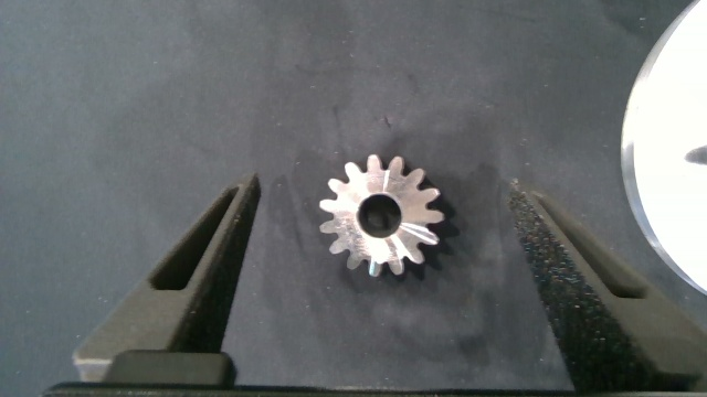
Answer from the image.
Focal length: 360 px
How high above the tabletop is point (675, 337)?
76 millimetres
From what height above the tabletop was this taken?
146 millimetres
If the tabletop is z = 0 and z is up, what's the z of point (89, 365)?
92 millimetres
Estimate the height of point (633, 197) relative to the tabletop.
0 millimetres
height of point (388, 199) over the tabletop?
21 millimetres
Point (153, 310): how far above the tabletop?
82 millimetres
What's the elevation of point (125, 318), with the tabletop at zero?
84 millimetres
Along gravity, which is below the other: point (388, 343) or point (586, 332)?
point (388, 343)
